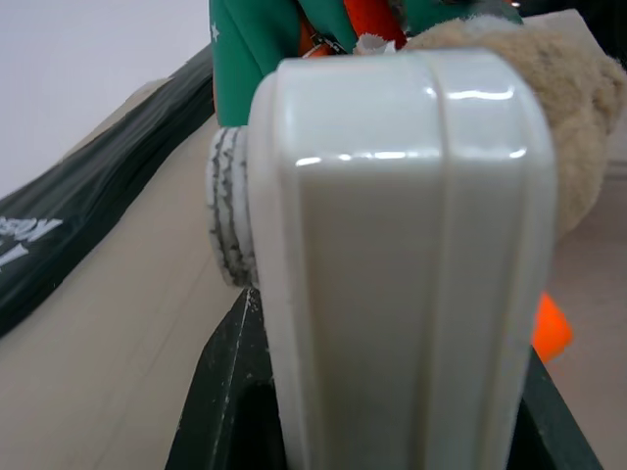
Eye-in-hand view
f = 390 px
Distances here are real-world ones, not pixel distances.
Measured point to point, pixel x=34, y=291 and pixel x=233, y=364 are 15.8 in apart.
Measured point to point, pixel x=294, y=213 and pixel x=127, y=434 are 10.3 in apart.
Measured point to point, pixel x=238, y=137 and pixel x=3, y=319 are 15.9 in apart.
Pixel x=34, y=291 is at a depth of 14.6 in.
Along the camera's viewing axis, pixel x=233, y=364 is 2.6 in out.
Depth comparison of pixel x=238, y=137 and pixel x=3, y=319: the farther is pixel x=3, y=319.
